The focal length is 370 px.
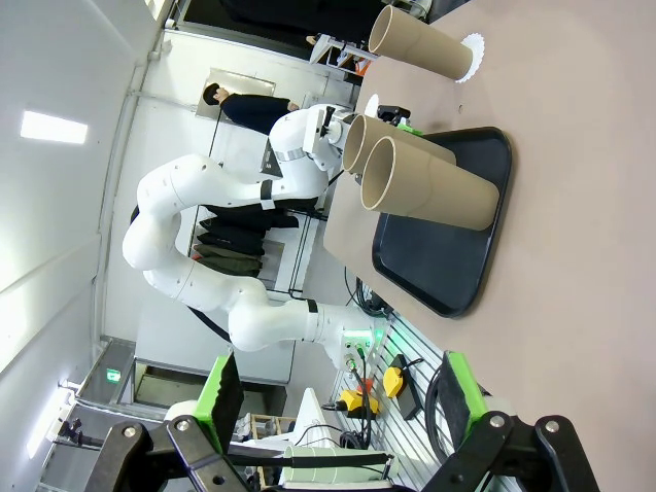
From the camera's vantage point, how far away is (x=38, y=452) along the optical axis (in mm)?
2400

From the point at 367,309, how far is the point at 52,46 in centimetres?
287.0

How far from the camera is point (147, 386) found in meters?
4.587

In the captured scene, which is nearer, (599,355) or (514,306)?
(599,355)

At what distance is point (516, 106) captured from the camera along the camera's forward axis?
0.425 meters

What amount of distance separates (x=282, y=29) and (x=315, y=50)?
1.181 meters

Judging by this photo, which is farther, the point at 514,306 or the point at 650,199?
the point at 514,306

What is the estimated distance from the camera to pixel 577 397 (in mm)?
268

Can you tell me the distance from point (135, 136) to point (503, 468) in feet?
15.442

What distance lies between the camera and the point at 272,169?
4202mm

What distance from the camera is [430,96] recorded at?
65.8cm

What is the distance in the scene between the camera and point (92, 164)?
127.94 inches

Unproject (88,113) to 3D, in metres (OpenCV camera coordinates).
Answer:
(-2.269, -1.266, 2.874)

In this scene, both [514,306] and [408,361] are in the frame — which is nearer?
[514,306]

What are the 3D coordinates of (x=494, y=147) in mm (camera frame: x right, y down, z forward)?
(224, -133, 457)

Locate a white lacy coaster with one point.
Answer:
(478, 56)

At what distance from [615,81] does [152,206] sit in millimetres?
856

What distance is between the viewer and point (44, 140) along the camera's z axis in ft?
7.440
